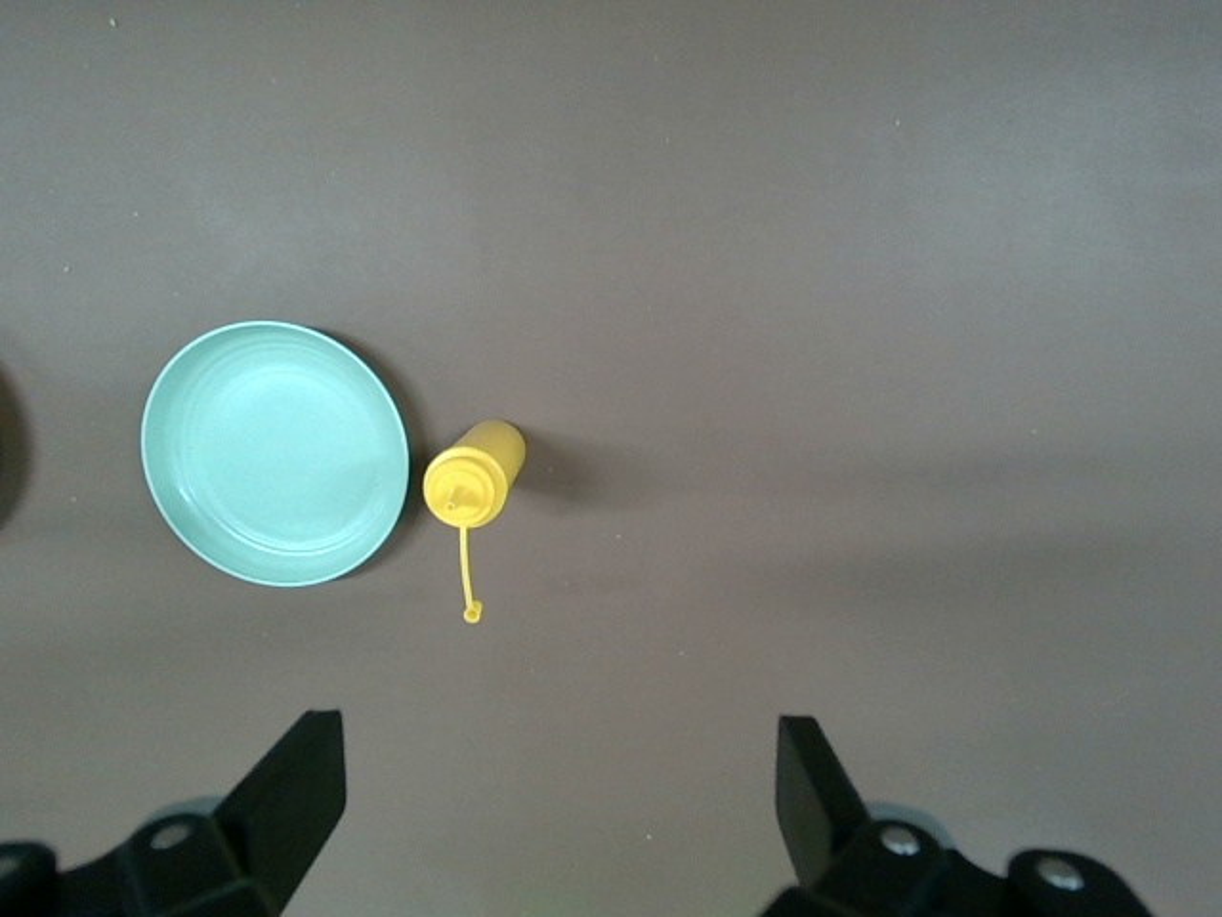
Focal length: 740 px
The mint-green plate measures 20 cm across.
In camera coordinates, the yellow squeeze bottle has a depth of 41 cm.
